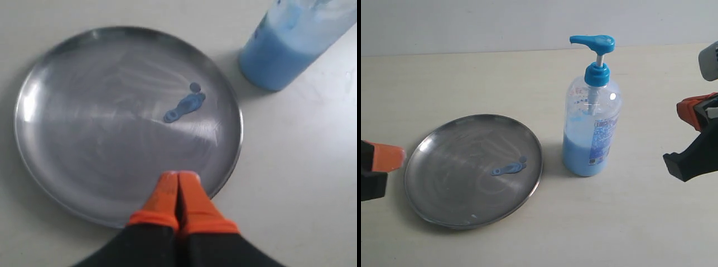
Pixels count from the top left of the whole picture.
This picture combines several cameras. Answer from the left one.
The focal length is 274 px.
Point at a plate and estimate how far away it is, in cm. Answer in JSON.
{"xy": [112, 117], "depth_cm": 32.9}
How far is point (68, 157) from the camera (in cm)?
29.7
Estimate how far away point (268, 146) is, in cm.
35.5
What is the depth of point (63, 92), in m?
0.329
